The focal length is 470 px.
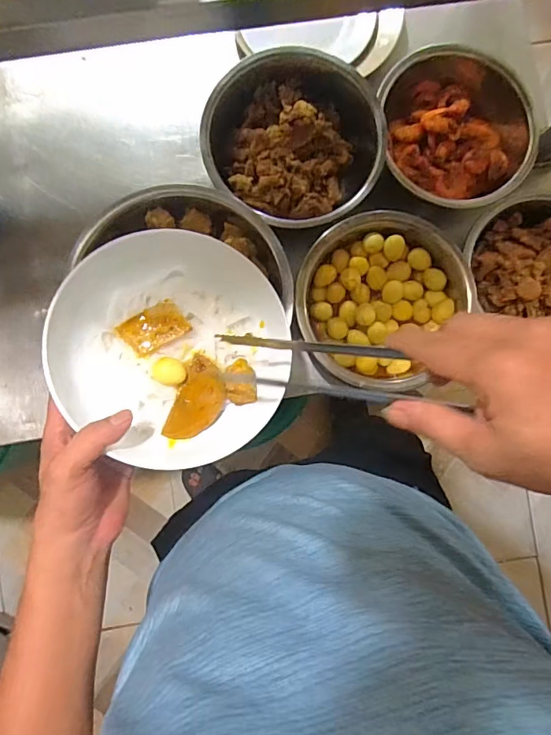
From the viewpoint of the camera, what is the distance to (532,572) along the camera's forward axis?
1.311m

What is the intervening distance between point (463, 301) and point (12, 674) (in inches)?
20.62

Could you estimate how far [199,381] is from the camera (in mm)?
414

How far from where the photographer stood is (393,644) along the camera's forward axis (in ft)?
0.695

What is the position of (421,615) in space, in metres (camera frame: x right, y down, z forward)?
(0.071, 0.121, 0.228)

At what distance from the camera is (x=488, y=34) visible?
1.971ft

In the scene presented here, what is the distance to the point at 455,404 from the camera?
261 millimetres

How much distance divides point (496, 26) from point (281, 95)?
0.300m

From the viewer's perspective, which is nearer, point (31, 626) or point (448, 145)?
point (31, 626)

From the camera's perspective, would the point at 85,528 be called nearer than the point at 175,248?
Yes

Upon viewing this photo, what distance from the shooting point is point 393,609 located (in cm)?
23.2

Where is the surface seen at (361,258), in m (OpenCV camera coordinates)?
(0.098, -0.124, 0.533)

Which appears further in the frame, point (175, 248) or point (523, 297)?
point (523, 297)

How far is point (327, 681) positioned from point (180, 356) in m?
0.279

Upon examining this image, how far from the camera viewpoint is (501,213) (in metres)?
0.551

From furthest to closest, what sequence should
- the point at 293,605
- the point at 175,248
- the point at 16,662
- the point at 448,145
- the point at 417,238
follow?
1. the point at 448,145
2. the point at 417,238
3. the point at 175,248
4. the point at 16,662
5. the point at 293,605

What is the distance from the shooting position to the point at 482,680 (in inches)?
7.52

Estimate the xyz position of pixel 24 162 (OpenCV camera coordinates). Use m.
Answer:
(-0.313, -0.256, 0.585)

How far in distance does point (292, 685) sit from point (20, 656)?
0.236 metres

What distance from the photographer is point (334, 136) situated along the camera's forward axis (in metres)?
0.561

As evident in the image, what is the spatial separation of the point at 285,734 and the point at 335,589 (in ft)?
0.250

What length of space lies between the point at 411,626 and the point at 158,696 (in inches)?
5.01

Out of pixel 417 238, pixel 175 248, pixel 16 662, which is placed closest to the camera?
pixel 16 662
